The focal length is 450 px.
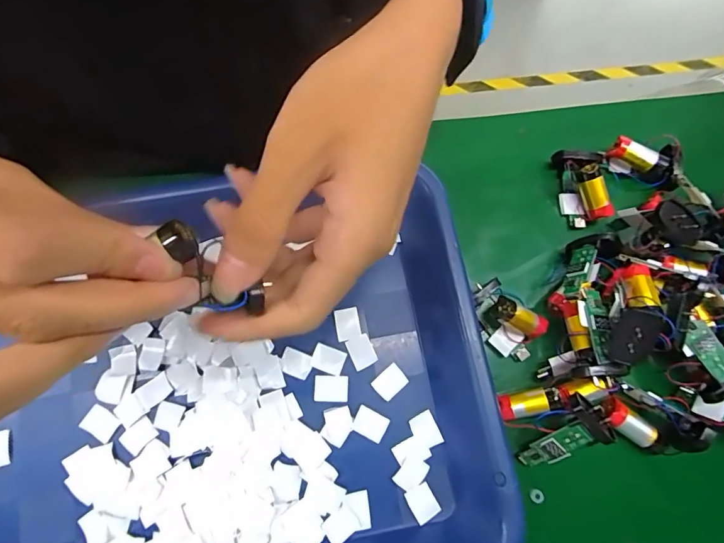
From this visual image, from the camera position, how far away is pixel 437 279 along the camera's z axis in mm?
275

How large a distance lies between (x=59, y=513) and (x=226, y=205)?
207 mm

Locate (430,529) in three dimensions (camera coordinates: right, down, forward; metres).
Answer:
(0.040, 0.151, 0.261)

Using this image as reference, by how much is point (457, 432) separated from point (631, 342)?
0.106m

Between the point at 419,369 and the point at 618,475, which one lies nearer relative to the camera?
the point at 419,369

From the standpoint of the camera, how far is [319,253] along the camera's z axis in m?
0.173

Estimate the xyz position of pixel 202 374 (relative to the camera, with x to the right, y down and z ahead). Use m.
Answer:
(-0.098, 0.063, 0.274)

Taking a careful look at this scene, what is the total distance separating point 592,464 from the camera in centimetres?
46.2

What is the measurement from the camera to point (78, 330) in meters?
0.136

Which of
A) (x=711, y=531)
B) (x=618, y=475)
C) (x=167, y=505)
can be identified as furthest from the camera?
(x=618, y=475)

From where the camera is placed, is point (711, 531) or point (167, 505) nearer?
point (167, 505)

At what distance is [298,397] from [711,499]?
0.365 m

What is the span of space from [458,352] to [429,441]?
0.058 metres

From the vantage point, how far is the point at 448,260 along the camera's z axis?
0.885ft

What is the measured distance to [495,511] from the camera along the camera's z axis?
9.29 inches

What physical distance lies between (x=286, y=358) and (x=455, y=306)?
10.8 centimetres

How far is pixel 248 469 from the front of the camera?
259 mm

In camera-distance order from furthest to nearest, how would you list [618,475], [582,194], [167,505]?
1. [618,475]
2. [582,194]
3. [167,505]

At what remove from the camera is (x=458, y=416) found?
263 mm

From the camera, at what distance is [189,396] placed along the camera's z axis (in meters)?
0.270

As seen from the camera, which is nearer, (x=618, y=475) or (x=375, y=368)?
(x=375, y=368)

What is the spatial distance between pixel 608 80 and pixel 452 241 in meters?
1.250

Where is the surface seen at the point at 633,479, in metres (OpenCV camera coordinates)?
(0.260, 0.199, 0.428)
